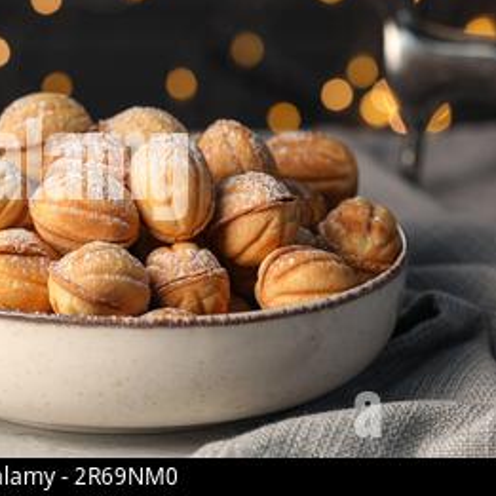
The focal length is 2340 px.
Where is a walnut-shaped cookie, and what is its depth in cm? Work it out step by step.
Location: (84, 208)
Endpoints: (29, 200), (137, 215)
Apparent size = sqrt((137 - 29)^2 + (215 - 200)^2) = 109 px
Physical size: about 4.0 cm
Depth = focal length * physical size / apparent size = 2340 * 4.0 / 109 = 85.9 cm
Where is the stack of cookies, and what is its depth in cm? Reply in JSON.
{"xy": [122, 215], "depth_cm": 85.8}
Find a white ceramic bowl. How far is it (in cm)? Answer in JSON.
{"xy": [113, 354], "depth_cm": 83.1}
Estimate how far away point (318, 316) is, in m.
0.852
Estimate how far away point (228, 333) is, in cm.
83.6
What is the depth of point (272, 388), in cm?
85.4
